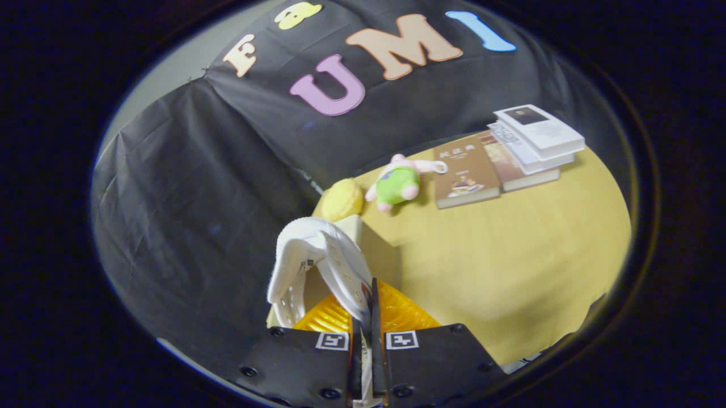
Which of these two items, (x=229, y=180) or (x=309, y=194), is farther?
(x=309, y=194)

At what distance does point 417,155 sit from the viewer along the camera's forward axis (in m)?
0.69

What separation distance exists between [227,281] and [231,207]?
386mm

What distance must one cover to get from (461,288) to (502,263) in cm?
9.8

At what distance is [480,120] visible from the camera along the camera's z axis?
1.971 feet

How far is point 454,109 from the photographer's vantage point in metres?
0.60

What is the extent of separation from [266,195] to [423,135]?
84.7cm

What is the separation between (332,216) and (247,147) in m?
0.71

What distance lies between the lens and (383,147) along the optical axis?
83.8cm

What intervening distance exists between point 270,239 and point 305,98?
80.6 centimetres

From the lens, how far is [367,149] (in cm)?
86.5

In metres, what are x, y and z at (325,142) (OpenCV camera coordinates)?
(-0.217, -0.403, 0.877)

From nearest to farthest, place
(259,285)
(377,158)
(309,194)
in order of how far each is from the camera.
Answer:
(259,285) < (377,158) < (309,194)

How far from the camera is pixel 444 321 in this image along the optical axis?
0.872 feet

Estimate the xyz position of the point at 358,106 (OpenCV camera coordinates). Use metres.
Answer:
(-0.042, -0.523, 0.688)

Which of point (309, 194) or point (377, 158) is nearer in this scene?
point (377, 158)

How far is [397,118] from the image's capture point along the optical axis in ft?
2.31

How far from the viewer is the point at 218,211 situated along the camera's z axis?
637 mm

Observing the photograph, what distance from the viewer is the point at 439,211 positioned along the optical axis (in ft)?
1.48

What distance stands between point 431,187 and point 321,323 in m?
0.51

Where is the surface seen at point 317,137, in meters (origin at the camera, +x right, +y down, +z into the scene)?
(-0.254, -0.427, 0.858)

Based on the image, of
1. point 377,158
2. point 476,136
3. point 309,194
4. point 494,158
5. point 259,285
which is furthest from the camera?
point 309,194
